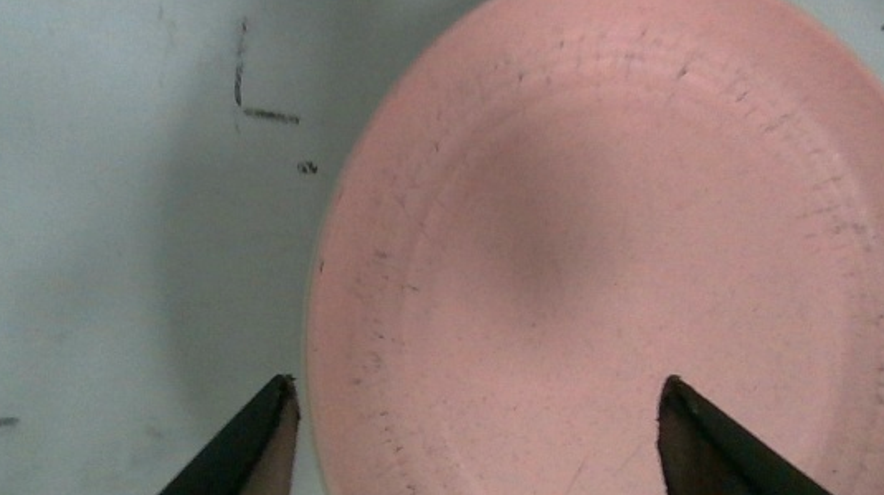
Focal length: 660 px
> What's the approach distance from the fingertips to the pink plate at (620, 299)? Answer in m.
0.094
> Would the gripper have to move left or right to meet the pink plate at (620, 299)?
right
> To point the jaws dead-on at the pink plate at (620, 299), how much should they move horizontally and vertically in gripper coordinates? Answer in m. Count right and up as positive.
0.060, -0.051
